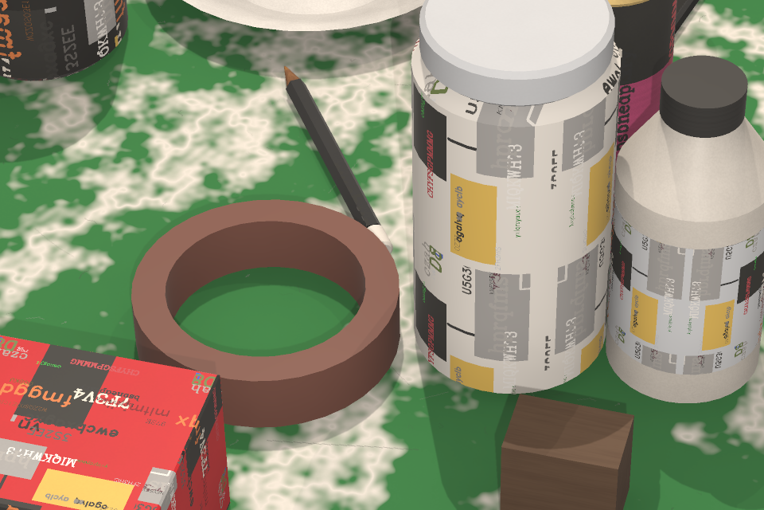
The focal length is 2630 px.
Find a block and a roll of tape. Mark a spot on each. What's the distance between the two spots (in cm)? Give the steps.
Block: at (565, 457), depth ~ 90.8 cm
Roll of tape: at (282, 245), depth ~ 103.1 cm
Gap in the image plane ~ 12.6 cm
Depth gap = 103.1 - 90.8 = 12.3 cm
Distance = sqrt(gap in the image plane**2 + depth gap**2) = sqrt(12.6**2 + 12.3**2) = 17.6 cm
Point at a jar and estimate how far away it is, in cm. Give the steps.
Position in the image: (513, 188)
Edges: (412, 196), (613, 196)
Size in pixels = 613 - 412 = 201 px
Actual size ~ 7.2 cm
Distance from the camera = focal length * actual size / size in pixels = 2630 * 7.2 / 201 = 94.2 cm
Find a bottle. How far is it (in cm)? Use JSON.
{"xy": [689, 241], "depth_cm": 92.6}
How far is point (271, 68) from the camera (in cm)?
113.4
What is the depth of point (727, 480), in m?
0.949
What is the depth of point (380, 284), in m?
0.995
